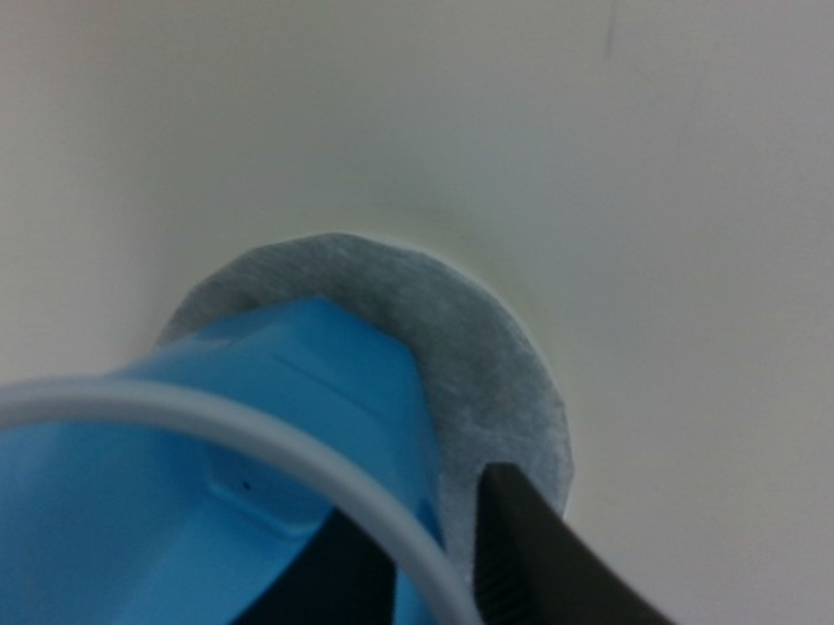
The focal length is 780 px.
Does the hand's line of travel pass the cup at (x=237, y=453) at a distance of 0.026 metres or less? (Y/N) N.
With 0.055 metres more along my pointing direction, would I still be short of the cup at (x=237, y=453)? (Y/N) N.
